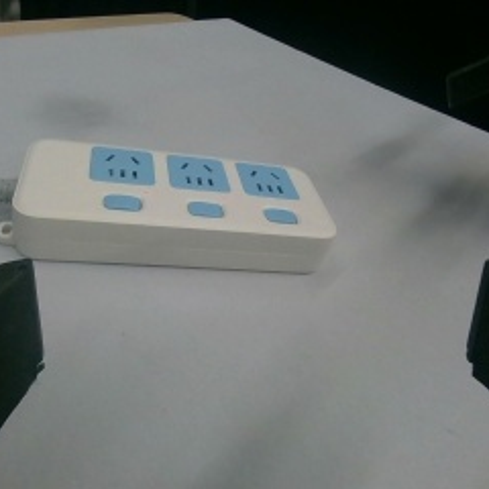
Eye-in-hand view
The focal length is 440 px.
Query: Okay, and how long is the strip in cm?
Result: 16.3 cm
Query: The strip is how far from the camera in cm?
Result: 22.4 cm
